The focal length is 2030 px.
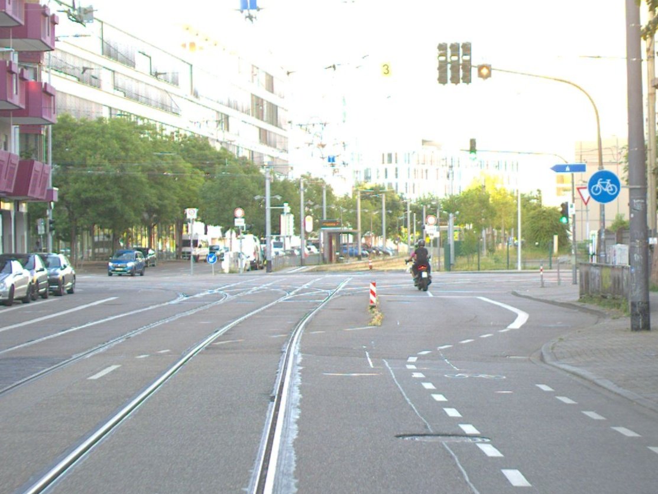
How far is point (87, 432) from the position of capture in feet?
55.5

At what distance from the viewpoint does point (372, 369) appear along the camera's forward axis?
26177 millimetres

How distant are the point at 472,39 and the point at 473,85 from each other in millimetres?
1152

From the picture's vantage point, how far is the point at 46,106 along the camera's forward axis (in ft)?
236

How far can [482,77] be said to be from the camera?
5205 centimetres

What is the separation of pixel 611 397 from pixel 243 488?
33.5 feet

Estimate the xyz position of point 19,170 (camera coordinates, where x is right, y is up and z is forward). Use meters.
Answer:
(-9.92, 2.45, 65.06)

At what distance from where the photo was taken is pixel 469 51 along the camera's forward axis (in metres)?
52.0

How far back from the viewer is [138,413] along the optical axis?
1890 cm

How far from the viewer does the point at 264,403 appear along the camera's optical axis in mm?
19699

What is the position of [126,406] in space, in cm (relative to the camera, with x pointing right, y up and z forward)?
(-197, -154, 1974)

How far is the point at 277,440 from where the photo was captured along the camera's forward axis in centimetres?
1609

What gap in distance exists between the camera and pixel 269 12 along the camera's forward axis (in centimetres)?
3519

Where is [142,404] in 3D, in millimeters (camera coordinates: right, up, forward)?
(-1829, -1528, 19814)
